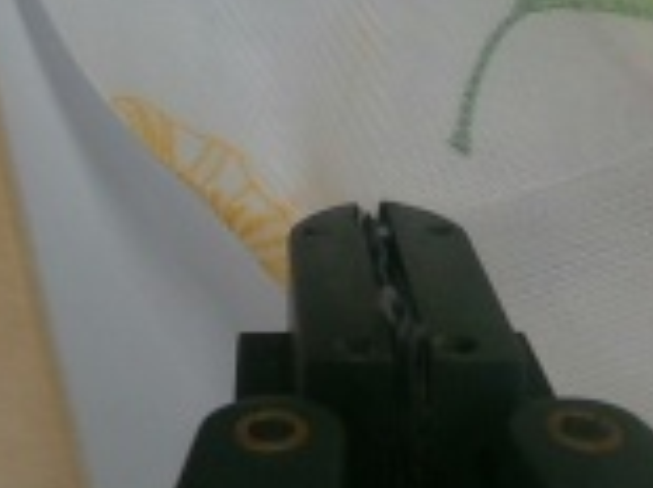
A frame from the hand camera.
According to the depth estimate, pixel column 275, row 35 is 0.177 m from the camera.
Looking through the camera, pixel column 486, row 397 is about 0.080 m away.
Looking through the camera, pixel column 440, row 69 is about 0.179 m away.
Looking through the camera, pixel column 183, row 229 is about 0.160 m away.
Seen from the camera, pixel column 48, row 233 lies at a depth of 0.160 m.
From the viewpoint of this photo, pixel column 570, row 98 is 0.178 m away.
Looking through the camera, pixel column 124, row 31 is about 0.176 m away.
